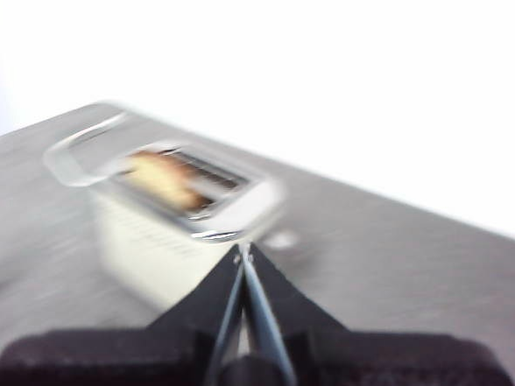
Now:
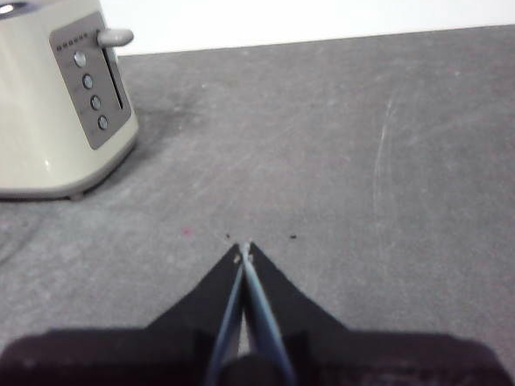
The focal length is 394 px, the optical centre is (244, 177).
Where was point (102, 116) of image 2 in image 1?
hidden
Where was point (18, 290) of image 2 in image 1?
out of view
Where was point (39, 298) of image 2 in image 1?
out of view
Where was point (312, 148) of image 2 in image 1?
hidden
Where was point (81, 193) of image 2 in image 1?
hidden
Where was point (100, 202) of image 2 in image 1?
hidden
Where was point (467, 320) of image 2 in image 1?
out of view
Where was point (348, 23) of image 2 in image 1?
[491, 210]
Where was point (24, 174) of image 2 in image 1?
hidden
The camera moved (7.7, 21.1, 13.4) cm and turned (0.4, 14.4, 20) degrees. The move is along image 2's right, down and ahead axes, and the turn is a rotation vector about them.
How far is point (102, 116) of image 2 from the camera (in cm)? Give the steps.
In image 1: hidden, so can't triangulate
Estimated depth ≈ 38.3 cm
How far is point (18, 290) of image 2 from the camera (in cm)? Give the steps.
In image 1: out of view, so can't triangulate
Estimated depth ≈ 29.9 cm
